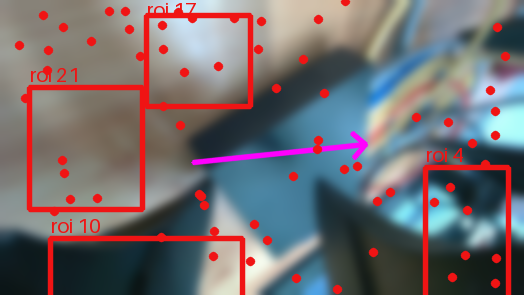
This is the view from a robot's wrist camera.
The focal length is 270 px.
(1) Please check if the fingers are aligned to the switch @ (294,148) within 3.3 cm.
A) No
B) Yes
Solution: B
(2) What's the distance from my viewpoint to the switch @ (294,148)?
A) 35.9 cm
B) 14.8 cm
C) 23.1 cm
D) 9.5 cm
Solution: B
